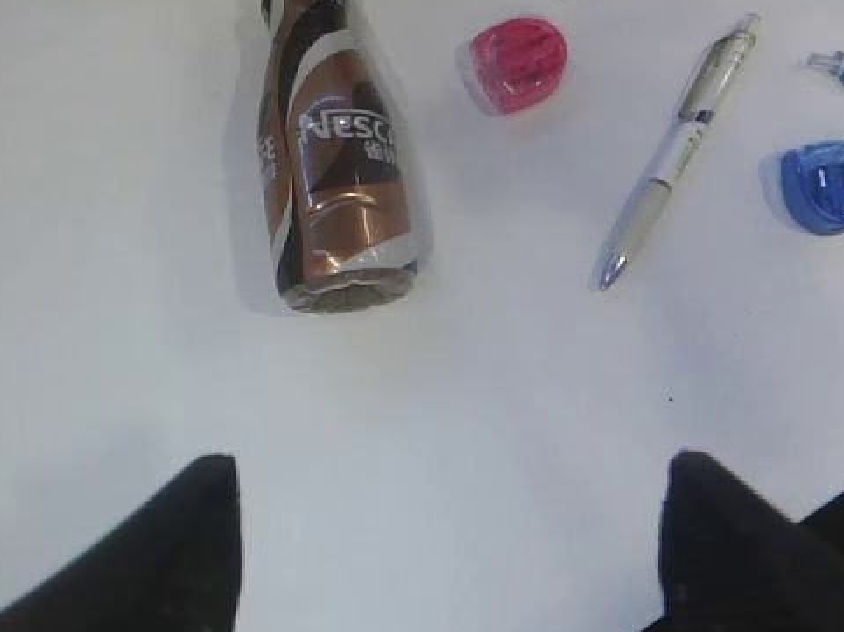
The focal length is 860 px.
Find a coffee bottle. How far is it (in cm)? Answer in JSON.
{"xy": [340, 228], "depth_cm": 32.9}
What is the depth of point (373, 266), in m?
0.328
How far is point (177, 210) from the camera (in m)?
0.389
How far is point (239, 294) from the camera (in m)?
0.381
